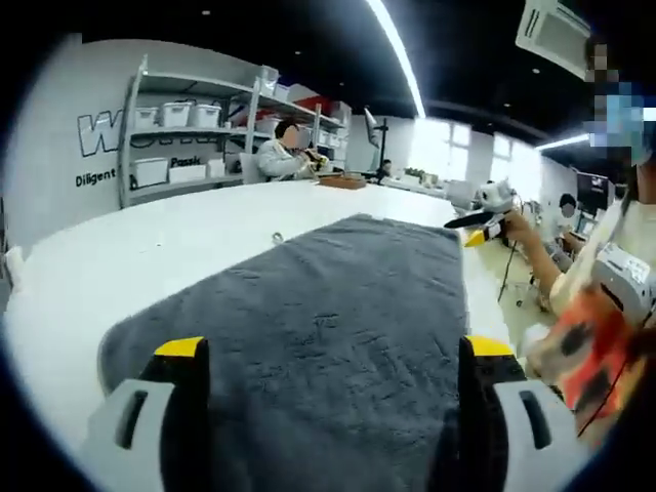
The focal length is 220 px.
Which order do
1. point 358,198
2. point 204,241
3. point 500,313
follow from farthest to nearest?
point 358,198 → point 204,241 → point 500,313

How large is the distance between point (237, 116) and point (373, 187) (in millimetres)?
2415

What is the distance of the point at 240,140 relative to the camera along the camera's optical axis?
9.126 feet

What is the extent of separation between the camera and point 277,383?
137 millimetres

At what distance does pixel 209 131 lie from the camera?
1.762 meters

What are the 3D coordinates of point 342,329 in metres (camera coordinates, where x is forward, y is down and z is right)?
(0.211, 0.085, 0.010)

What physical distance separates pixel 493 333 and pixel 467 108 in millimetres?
5513

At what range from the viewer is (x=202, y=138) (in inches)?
87.45

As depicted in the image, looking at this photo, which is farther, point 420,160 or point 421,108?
point 420,160

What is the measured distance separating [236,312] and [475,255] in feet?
1.740

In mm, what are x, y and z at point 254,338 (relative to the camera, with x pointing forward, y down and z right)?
(177, 85, -72)

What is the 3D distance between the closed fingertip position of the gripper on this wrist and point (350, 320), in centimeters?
10.8

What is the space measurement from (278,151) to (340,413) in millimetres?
1781

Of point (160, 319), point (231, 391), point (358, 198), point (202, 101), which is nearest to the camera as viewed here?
point (231, 391)

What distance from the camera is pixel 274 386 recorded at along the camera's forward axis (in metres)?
0.134

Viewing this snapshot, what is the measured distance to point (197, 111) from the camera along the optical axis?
152.9 centimetres

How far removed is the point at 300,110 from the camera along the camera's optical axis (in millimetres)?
2987

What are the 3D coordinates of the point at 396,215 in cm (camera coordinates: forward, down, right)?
(76.0, -11.1, 23.1)

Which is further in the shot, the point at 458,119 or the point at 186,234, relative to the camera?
the point at 458,119

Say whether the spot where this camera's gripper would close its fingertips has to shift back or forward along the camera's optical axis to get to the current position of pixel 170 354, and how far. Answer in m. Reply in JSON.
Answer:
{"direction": "back", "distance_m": 0.051}

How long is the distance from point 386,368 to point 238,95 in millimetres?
3155

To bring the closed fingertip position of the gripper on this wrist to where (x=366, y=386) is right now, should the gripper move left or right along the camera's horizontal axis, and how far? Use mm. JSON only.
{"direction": "right", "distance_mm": 29}

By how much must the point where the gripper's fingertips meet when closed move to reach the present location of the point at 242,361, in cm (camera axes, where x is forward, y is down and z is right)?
(2.6, 4.5, -7.3)

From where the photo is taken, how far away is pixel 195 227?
451mm

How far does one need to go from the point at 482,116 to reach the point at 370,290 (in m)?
5.775

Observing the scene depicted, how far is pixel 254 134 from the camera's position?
235.0 cm

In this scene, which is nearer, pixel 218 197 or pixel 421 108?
pixel 218 197
